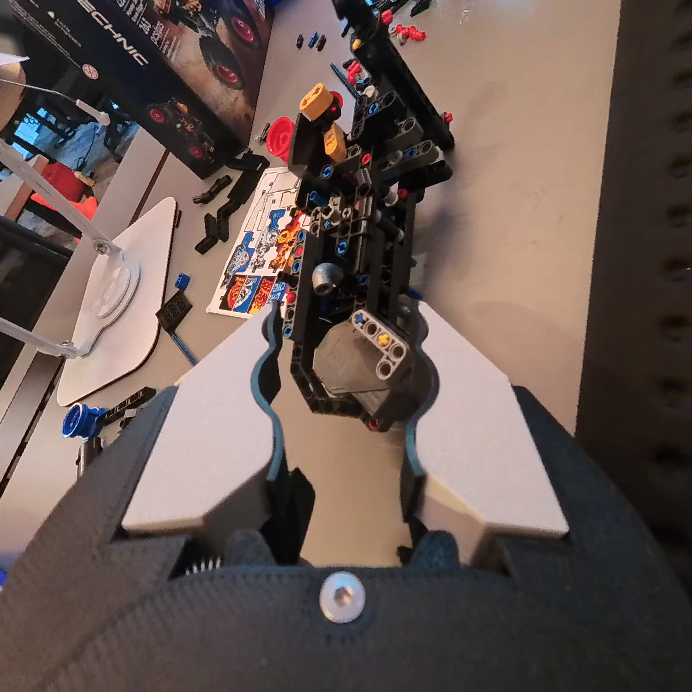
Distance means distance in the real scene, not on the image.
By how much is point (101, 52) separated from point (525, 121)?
333 mm

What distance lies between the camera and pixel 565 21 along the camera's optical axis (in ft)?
0.701

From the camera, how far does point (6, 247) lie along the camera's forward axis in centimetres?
111.5

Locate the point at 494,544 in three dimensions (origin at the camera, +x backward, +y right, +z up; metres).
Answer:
(-0.061, 0.025, -0.033)

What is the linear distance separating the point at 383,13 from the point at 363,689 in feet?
1.457

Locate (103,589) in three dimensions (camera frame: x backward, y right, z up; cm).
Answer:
(-5.4, -3.5, -3.6)

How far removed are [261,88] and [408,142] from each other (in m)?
0.333

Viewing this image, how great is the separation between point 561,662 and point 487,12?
13.76 inches

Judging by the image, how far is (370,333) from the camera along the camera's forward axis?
142 millimetres

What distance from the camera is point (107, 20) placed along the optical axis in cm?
27.8

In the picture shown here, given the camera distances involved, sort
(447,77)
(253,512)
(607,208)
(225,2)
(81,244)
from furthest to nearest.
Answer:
1. (81,244)
2. (225,2)
3. (447,77)
4. (607,208)
5. (253,512)

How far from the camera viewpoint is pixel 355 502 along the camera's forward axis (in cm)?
17.6

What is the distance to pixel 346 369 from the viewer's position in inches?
5.93

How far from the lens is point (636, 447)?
11.3 centimetres

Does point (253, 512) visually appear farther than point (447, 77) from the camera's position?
No

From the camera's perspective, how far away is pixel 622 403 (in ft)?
0.394

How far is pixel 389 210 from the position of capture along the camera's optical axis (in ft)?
0.596

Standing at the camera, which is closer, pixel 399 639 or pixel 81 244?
pixel 399 639

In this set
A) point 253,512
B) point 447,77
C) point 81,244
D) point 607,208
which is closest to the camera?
point 253,512

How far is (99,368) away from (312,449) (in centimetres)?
28.2

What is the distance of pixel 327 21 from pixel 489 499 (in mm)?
490

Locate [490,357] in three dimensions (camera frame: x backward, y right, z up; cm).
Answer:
(-16.7, 6.6, -0.5)

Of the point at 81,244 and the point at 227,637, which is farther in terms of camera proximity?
the point at 81,244
